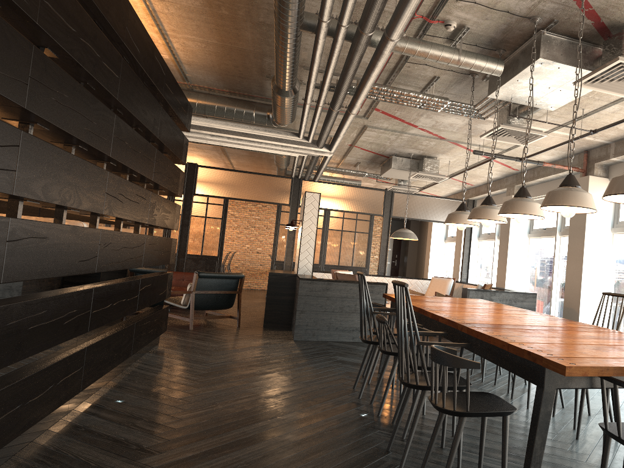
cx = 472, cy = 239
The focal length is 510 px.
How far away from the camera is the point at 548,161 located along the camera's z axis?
8.90 m

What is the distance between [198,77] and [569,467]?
579cm

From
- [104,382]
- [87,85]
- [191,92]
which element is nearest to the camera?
[87,85]

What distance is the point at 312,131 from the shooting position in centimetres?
651

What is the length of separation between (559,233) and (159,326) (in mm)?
6326

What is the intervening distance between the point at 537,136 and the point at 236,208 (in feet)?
37.9

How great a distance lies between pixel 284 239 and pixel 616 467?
10025 mm

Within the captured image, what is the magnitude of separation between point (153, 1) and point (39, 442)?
336 centimetres

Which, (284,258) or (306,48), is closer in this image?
(306,48)

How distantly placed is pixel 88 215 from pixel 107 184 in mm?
385

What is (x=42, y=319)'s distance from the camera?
8.60ft

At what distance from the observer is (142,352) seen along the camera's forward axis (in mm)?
5051

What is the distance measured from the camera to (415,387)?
284 cm

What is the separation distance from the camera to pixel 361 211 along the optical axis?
440 inches

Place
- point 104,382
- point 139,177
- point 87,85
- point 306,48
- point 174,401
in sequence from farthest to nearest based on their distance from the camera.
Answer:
point 306,48 > point 139,177 > point 104,382 > point 174,401 > point 87,85

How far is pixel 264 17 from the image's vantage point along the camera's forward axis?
4271 mm

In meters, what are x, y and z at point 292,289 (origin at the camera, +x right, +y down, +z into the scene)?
(-2.76, 0.77, 7.77)

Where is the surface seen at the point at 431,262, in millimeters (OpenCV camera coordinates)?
(-1246, 707, 15426)

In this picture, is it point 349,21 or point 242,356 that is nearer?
point 349,21

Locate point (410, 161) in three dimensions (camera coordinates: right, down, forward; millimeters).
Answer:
(-1177, -1465, 9527)

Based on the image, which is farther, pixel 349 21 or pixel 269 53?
pixel 269 53

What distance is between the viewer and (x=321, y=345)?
6.44 metres

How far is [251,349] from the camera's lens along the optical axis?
19.2 feet
